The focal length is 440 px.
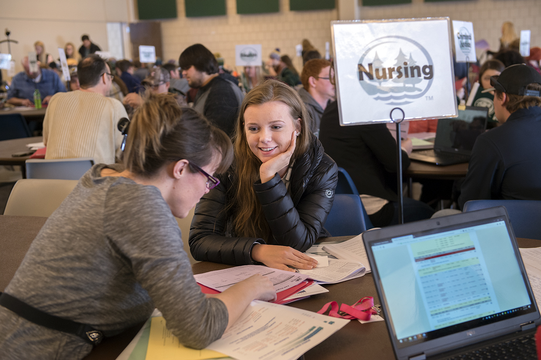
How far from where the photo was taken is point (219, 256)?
4.53ft

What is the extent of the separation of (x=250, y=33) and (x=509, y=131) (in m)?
10.7

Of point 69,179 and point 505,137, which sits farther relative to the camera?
point 69,179

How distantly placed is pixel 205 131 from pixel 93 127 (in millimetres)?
2198

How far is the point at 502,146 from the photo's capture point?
2.12 m

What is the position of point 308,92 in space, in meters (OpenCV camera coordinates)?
(0.32, -0.75, 3.76)

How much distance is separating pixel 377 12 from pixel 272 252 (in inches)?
430

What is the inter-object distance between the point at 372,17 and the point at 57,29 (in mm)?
8178

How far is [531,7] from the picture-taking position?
33.1 ft

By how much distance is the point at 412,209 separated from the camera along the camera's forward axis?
2.62 metres

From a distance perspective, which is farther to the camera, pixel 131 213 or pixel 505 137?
pixel 505 137

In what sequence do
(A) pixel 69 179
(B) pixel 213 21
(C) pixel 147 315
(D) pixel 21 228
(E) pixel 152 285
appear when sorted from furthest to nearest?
1. (B) pixel 213 21
2. (A) pixel 69 179
3. (D) pixel 21 228
4. (C) pixel 147 315
5. (E) pixel 152 285

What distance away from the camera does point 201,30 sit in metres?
12.2

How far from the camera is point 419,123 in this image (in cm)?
397

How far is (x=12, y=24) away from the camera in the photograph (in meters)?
10.7

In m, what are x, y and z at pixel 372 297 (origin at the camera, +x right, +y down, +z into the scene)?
(0.25, 0.28, 1.06)

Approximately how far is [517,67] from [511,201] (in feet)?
3.03

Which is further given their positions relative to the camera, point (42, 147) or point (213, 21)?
point (213, 21)

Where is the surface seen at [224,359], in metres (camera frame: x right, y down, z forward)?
(-0.09, 0.34, 0.83)

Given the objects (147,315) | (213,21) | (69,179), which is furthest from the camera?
(213,21)

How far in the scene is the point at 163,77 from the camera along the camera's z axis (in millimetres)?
4465

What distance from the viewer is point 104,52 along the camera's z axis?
1061 centimetres

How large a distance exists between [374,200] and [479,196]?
642 millimetres
